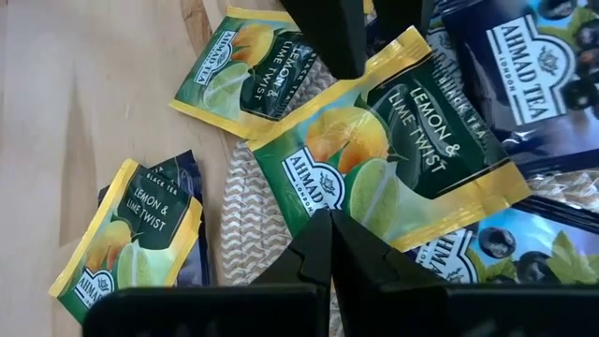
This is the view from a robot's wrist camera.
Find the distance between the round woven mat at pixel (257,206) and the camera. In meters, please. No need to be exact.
Around 0.11 m
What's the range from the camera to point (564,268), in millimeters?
Around 80 mm
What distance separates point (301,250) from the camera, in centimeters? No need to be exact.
Around 7 cm
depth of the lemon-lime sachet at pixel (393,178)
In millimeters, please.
Around 93 mm
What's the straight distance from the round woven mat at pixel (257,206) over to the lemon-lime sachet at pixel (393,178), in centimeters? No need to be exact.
Around 5 cm
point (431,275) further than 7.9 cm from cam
Nope
